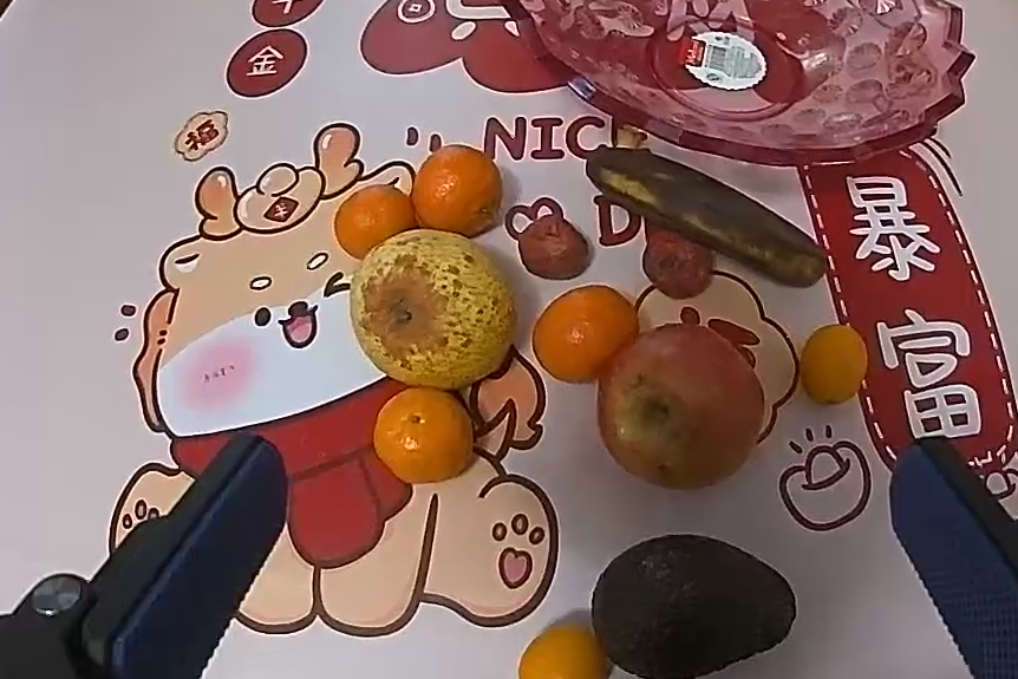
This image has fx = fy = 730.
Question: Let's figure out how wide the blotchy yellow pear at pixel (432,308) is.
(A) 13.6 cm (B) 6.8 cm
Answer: B

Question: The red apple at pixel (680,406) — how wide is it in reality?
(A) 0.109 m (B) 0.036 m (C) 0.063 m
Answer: C

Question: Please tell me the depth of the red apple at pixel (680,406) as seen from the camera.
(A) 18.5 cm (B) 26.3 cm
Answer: B

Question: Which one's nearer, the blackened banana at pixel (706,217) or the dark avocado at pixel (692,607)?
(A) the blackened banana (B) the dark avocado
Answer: B

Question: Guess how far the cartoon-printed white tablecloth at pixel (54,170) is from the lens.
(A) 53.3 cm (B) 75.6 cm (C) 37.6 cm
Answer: C

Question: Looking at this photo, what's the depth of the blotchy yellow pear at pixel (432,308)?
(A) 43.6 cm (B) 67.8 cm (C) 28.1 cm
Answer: C

